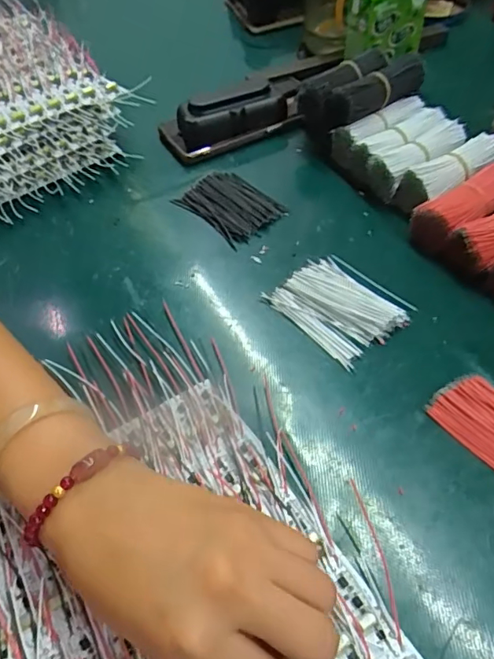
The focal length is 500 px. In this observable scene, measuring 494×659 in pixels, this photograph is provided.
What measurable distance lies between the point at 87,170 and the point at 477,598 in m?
0.478

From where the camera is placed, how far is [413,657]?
0.225m

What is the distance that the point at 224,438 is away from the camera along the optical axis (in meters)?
0.303

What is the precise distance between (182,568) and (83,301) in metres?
0.271

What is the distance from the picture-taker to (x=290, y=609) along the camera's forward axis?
18.0 cm

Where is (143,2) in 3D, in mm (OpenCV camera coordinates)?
(-209, -646, 1055)

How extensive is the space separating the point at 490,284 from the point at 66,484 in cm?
31.7

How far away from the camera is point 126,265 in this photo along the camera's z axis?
421mm

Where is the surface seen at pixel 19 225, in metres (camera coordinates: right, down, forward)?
(-0.210, -0.095, 0.459)

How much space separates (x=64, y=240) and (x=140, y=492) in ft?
1.004

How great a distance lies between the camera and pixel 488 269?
14.35 inches

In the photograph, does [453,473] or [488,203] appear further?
[488,203]

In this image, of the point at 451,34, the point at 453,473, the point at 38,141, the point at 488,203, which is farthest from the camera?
the point at 451,34

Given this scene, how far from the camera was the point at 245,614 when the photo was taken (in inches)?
6.84

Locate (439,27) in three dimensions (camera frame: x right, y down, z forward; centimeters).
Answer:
(20.9, -32.7, 59.1)

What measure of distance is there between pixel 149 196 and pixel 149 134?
86 mm

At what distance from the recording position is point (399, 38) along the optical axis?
52.6cm

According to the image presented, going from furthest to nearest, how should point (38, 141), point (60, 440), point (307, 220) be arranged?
point (38, 141)
point (307, 220)
point (60, 440)

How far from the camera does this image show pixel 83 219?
46.5 centimetres

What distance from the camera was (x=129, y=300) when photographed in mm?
395

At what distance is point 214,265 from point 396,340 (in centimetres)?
15.6

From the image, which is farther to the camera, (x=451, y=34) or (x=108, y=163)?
(x=451, y=34)

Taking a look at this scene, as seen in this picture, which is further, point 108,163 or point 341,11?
point 341,11
